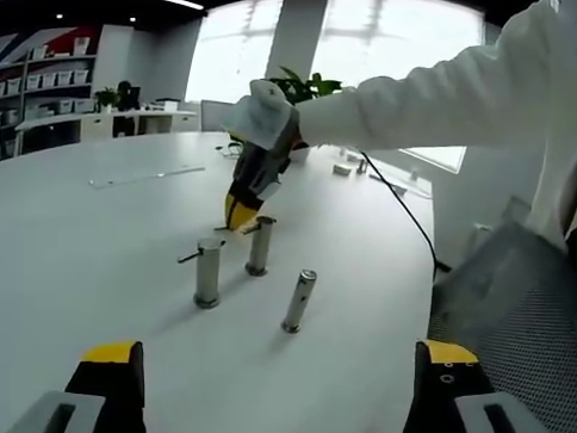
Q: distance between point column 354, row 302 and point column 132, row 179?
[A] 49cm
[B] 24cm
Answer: A
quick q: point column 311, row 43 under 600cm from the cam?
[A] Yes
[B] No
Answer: A
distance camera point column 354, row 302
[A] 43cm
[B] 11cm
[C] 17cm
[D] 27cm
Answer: D
